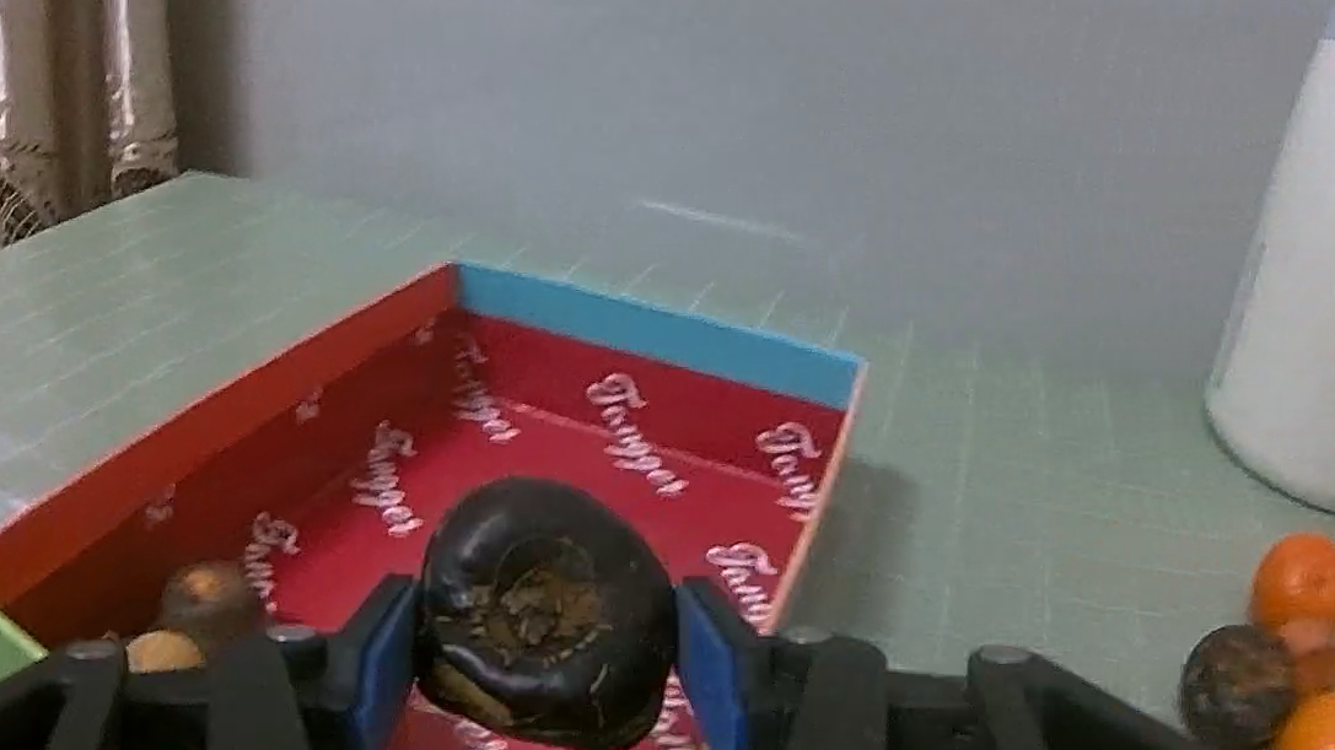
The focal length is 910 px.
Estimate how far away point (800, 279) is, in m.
0.517
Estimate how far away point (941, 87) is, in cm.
43.9
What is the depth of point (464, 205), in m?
0.611
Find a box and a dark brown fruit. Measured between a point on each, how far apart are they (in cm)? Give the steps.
Box: at (315, 473), depth: about 29.4 cm
Dark brown fruit: at (547, 605), depth: about 12.2 cm
Difference in the image plane: about 7.7 cm
Depth difference = 29.4 - 12.2 = 17.2 cm
Distance = sqrt(difference in the image plane^2 + depth difference^2) = sqrt(7.7^2 + 17.2^2) = 18.8 cm
